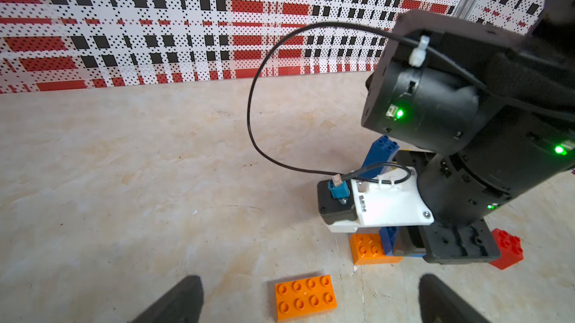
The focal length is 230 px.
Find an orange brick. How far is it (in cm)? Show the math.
Location: (306, 298)
Opposite edges: (276, 304), (333, 291)
Span in the image = sqrt((333 - 276)^2 + (304 - 291)^2) = 58 px
True span: about 6.3 cm
Depth = focal length * true span / span in the image = 230 * 6.3 / 58 = 25.0 cm
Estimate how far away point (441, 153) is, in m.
0.15
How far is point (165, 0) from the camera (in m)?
0.42
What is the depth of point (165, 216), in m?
0.29
